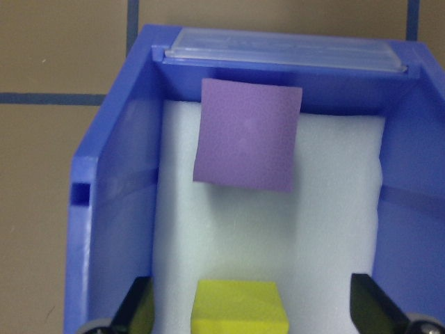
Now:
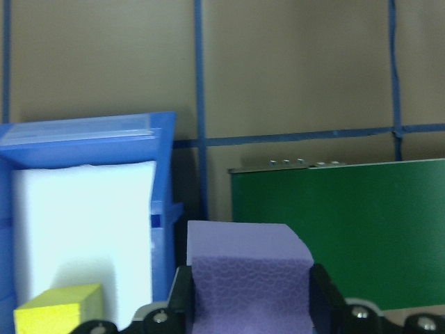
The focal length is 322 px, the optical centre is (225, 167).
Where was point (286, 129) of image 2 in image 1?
out of view
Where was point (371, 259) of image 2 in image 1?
out of view
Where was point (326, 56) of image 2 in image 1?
out of view
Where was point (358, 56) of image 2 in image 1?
out of view
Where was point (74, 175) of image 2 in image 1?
hidden
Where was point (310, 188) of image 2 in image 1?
out of view
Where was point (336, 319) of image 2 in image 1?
on the gripper
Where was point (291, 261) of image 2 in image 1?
out of view
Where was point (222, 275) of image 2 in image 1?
out of view
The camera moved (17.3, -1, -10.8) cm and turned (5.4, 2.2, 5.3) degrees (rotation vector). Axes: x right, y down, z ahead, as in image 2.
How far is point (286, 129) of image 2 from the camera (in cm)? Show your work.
In image 1: out of view, so can't triangulate
Depth ≈ 39.7 cm
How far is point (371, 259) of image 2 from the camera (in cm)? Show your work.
In image 1: out of view, so can't triangulate
Depth ≈ 32.2 cm
